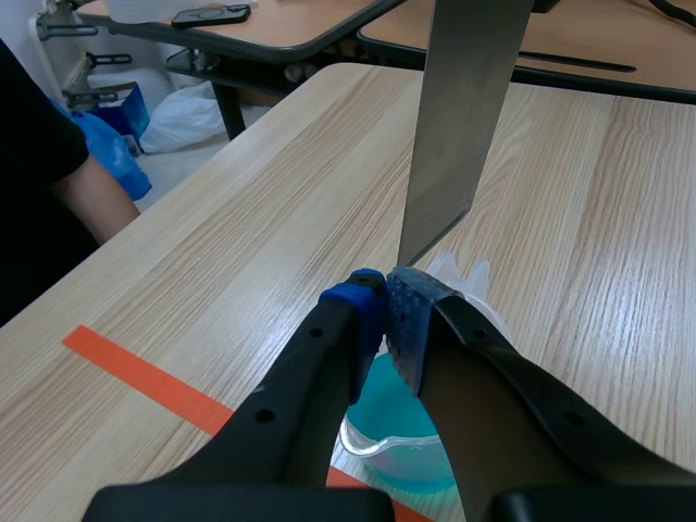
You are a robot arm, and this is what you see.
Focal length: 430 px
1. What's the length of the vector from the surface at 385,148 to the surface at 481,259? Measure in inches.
Close to 7.7 inches.
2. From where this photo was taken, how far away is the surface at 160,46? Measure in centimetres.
209.4 centimetres.
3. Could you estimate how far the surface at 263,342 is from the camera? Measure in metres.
Somewhere near 0.324 metres.
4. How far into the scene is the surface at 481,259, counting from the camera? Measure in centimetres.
About 35.8 centimetres.
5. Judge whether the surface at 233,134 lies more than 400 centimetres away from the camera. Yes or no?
No
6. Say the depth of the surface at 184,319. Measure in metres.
It's 0.345 metres away.
